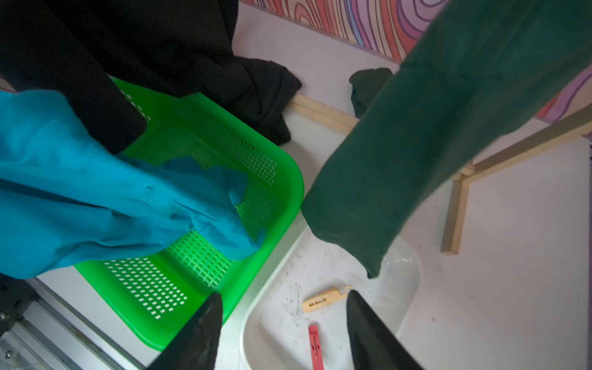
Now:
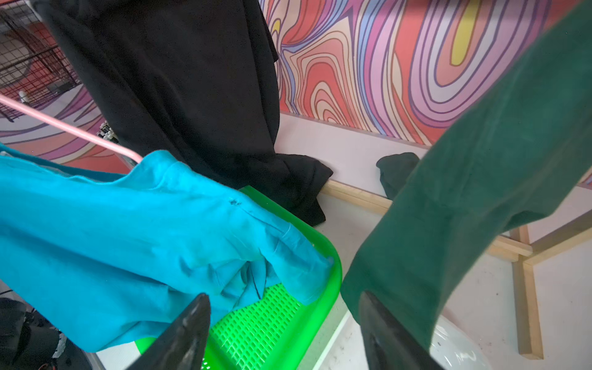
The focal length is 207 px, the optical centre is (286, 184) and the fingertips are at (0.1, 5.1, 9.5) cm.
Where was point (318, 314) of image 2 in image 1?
[278, 229]
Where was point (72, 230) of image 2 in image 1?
out of view
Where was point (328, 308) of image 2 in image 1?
[288, 224]
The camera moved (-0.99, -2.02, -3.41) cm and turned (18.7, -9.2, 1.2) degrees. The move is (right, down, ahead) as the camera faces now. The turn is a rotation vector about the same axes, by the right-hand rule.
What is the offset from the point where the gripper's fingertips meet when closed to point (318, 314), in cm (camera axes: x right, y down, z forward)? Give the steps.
Same point in image 1: (278, 229)
Lens distortion: small
Without the rotation = (278, 229) rotated by (-18.7, 9.2, -1.2) degrees = (315, 309)
Parallax in y = 309 − 314 = -5 px, too small to triangulate
Depth ≈ 27.6 cm
Right of the camera ≈ 4.3 cm
Down from the camera ≈ 16.2 cm
Offset = (right, down, depth) − fingertips = (4.3, 16.2, 27.6) − (0.1, 5.1, 9.5) = (4.2, 11.1, 18.1) cm
Between the fingers? no
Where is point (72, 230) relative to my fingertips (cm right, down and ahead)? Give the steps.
Same point in image 1: out of view, so can't triangulate
Depth ≈ 19.9 cm
Right of the camera ≈ -20.5 cm
Down from the camera ≈ 4.1 cm
Offset = (right, down, depth) − fingertips = (-20.5, 4.1, 19.9) − (0.1, 5.1, 9.5) = (-20.6, -1.0, 10.4) cm
Between the fingers? no
